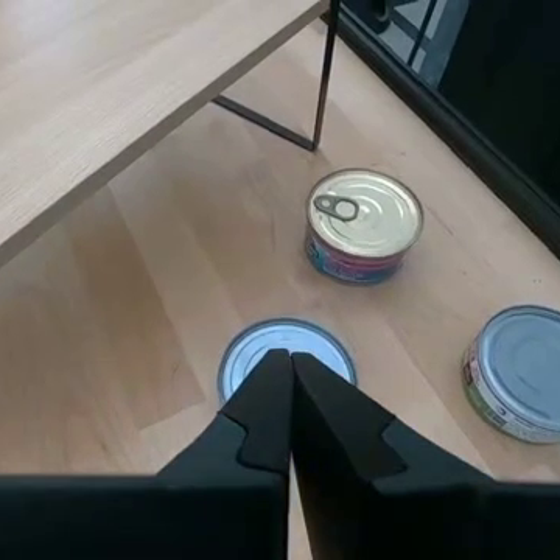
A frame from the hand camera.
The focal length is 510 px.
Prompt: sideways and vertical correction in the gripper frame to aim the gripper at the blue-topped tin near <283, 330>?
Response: right 1.3 centimeters, down 8.6 centimeters

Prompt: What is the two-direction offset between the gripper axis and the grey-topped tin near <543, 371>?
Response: right 17.0 centimeters, down 10.2 centimeters

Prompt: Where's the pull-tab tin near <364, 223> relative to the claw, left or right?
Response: right

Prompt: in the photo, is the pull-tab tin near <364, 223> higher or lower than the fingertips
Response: higher

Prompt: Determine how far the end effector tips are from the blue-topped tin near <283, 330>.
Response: 21.4 centimeters

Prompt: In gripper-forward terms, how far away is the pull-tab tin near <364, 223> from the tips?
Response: 25.6 centimeters

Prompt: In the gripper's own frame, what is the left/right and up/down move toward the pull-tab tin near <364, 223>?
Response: right 7.3 centimeters, down 3.1 centimeters

